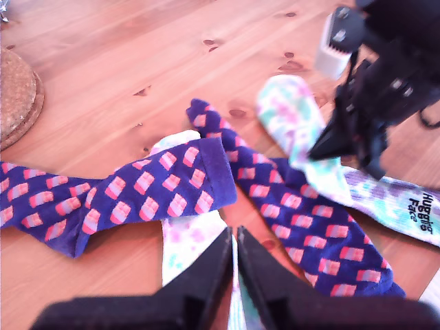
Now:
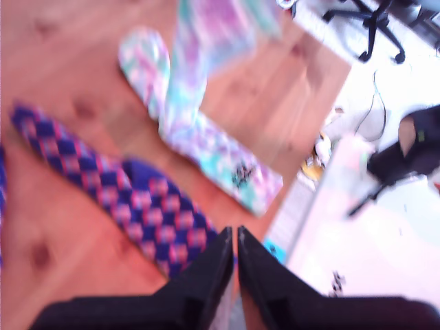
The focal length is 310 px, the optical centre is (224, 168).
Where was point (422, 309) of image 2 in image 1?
on the gripper
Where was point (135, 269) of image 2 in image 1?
hidden
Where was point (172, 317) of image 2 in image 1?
on the gripper
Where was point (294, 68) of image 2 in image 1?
out of view
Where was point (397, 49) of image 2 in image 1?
out of view
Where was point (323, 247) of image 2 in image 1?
out of view
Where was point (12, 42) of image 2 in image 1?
[184, 56]
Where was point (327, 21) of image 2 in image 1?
out of view
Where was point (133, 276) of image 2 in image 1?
hidden
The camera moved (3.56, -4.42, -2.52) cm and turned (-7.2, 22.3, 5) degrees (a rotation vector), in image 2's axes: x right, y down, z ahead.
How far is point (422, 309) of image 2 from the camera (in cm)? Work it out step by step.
Match in image 1: it moves with the camera, so can't triangulate
Depth ≈ 5.4 cm
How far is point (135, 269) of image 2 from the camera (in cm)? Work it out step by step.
Match in image 1: hidden, so can't triangulate
Depth ≈ 35.2 cm
